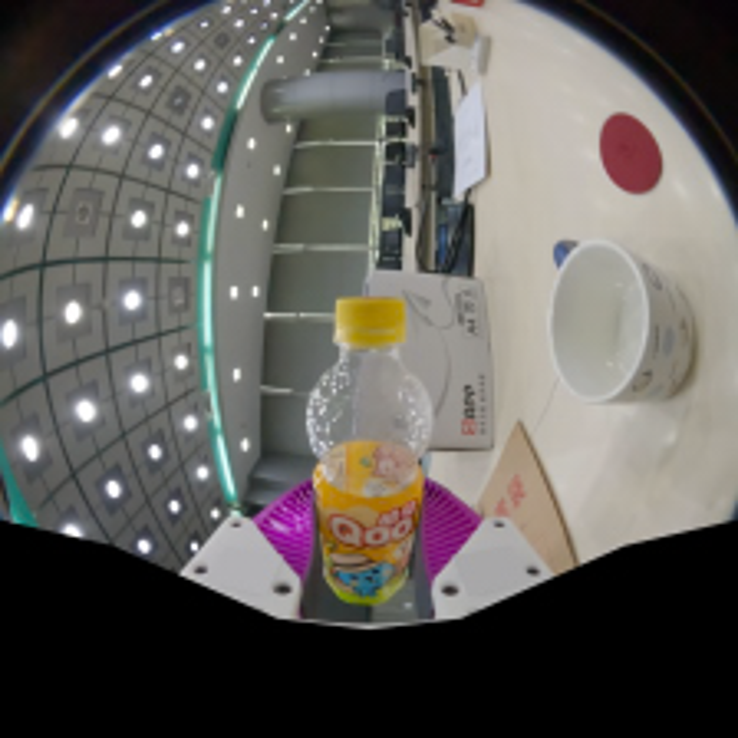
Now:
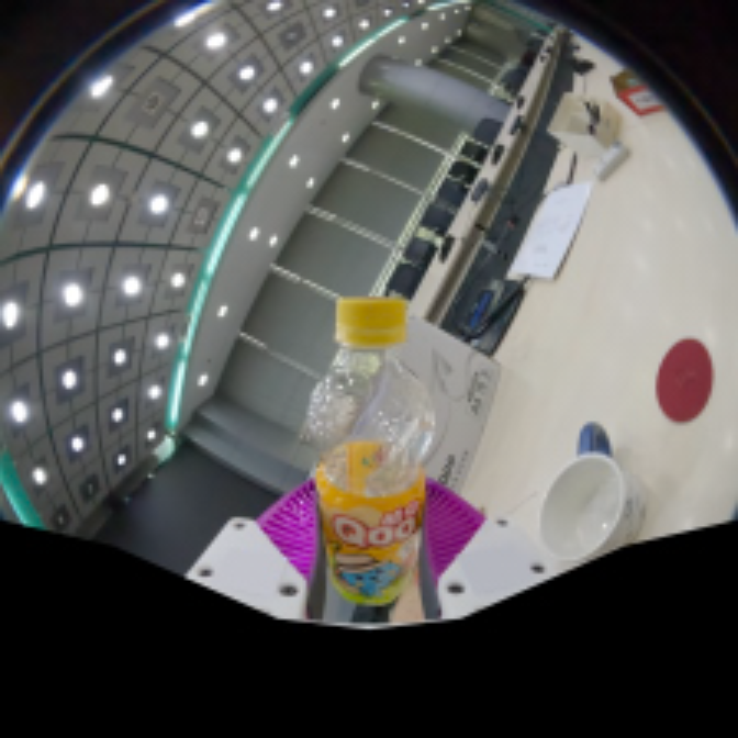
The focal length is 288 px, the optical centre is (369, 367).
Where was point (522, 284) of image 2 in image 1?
[467, 200]
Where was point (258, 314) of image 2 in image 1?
[272, 364]
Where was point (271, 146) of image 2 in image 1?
[213, 207]
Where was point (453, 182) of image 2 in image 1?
[393, 166]
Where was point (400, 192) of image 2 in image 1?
[351, 197]
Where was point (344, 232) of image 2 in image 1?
[317, 255]
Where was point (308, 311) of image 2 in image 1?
[316, 342]
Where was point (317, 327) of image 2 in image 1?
[331, 353]
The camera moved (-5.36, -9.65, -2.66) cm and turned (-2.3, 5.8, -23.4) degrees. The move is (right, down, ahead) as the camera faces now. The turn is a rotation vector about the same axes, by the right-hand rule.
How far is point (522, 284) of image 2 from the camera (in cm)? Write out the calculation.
In image 1: (467, 200)
Lens distortion: too large to triangulate
Depth ≈ 58.0 cm
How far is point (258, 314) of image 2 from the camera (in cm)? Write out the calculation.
In image 1: (272, 364)
Lens distortion: small
Without the rotation = (272, 364) rotated by (2.3, -5.8, 23.4) degrees = (251, 306)
Parallax in y = 306 - 314 = -8 px, too small to triangulate
Depth ≈ 507.9 cm
